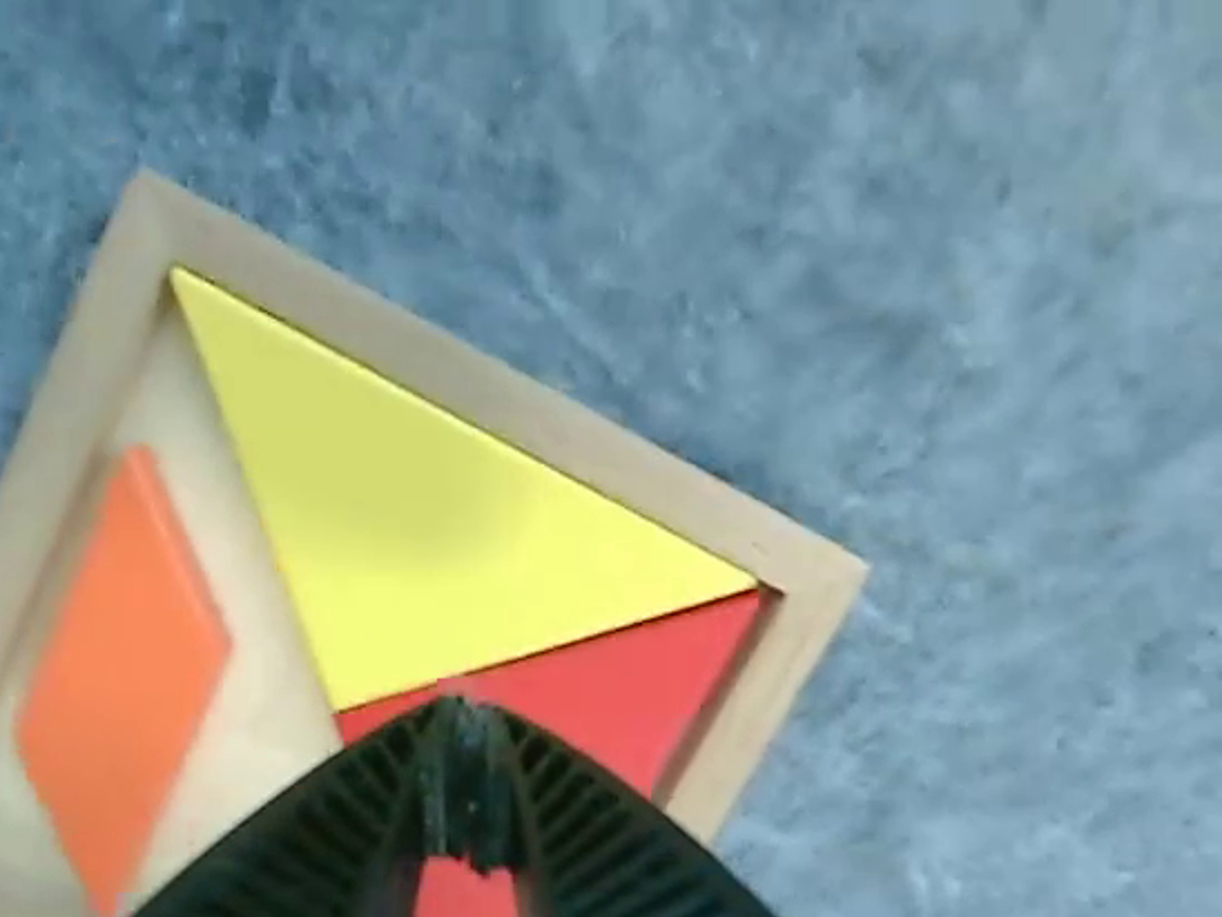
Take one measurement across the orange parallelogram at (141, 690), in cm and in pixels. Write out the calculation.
True size ≈ 2.8 cm
Edge pixels: (43, 650), (205, 716)
Size in pixels = sqrt((205 - 43)^2 + (716 - 650)^2) = 175 px
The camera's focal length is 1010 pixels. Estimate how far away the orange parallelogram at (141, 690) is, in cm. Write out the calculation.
Depth = focal length * true size / size in pixels = 1010 * 2.8 / 175 = 16.2 cm
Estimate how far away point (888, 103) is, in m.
0.159
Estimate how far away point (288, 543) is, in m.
0.163
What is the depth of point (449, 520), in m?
0.163
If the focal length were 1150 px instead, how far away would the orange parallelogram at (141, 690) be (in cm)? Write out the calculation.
Depth = focal length * true size / size in pixels = 1150 * 2.8 / 175 = 18.4 cm
